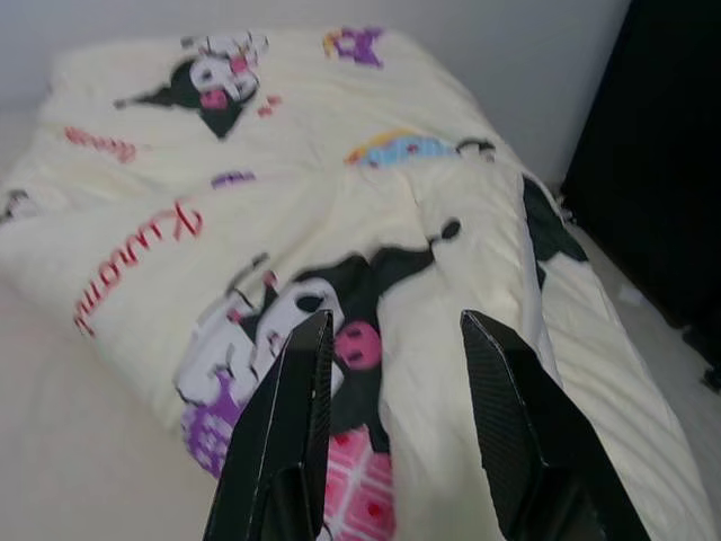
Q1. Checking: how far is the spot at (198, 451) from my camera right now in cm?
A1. 33.4

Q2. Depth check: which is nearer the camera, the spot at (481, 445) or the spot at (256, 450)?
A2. spot at (256, 450)

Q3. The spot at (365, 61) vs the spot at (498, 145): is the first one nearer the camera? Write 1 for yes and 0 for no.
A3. 0

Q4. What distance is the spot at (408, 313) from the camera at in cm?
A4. 33.2

